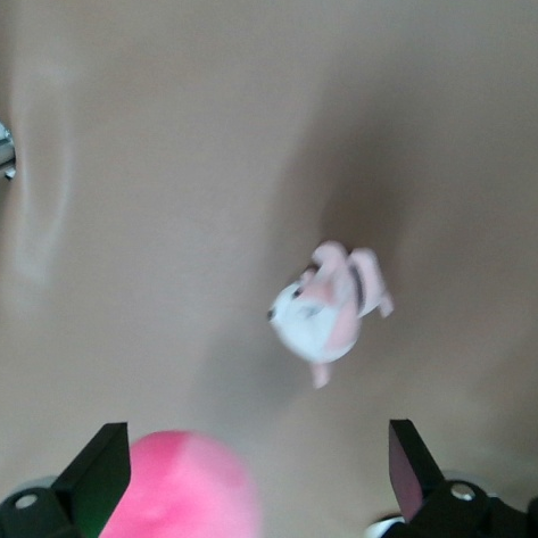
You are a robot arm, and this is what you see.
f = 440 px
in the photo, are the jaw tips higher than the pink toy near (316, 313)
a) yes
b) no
b

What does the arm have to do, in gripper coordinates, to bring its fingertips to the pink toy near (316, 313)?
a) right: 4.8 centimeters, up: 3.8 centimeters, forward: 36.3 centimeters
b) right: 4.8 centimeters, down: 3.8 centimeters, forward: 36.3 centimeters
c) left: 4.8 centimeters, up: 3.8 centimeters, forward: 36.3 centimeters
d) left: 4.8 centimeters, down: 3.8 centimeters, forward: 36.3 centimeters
b

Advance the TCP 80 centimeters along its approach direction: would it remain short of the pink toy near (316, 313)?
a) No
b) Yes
a

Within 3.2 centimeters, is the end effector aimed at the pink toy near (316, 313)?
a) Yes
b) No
b

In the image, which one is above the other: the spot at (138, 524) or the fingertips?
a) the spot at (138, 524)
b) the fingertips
b

